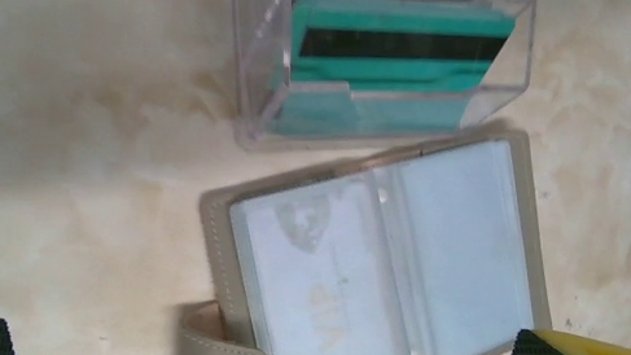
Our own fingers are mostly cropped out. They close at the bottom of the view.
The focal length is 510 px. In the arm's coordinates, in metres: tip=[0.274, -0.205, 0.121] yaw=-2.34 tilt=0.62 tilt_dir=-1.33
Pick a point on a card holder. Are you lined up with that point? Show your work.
Card holder: pixel (371, 285)
Where the gripper would land, going straight down: (160, 272)
Gap right in the image: about 0.085 m
Gap up in the image: about -0.008 m
Image right, in the arm's axes = (cos(yaw), sin(yaw)) = (cos(-2.34), sin(-2.34)) = (-0.696, -0.718)
Image up, in the arm's axes = (-sin(yaw), cos(yaw)) = (0.718, -0.696)
Move = gap right * image right + gap up * image up = 0.085 * (-0.696, -0.718) + (-0.008) * (0.718, -0.696) = (-0.065, -0.055) m
Target = tip + move = (0.274, -0.205) + (-0.065, -0.055) = (0.209, -0.260) m
Length of the move = sqrt((-0.065)^2 + (-0.055)^2) = 0.085 m
Lined up (within 0.02 m)? 0.085 >= 0.02, so no
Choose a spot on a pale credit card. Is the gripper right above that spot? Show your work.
Pale credit card: pixel (319, 298)
Where the gripper would land, going straight down: (160, 272)
Gap right in the image: about 0.061 m
Gap up in the image: about -0.012 m
Image right, in the arm's axes = (cos(yaw), sin(yaw)) = (cos(-2.34), sin(-2.34)) = (-0.696, -0.718)
Image up, in the arm's axes = (-sin(yaw), cos(yaw)) = (0.718, -0.696)
Move = gap right * image right + gap up * image up = 0.061 * (-0.696, -0.718) + (-0.012) * (0.718, -0.696) = (-0.051, -0.035) m
Target = tip + move = (0.274, -0.205) + (-0.051, -0.035) = (0.223, -0.240) m
Length of the move = sqrt((-0.051)^2 + (-0.035)^2) = 0.062 m
Lined up (within 0.02 m)? 0.062 >= 0.02, so no
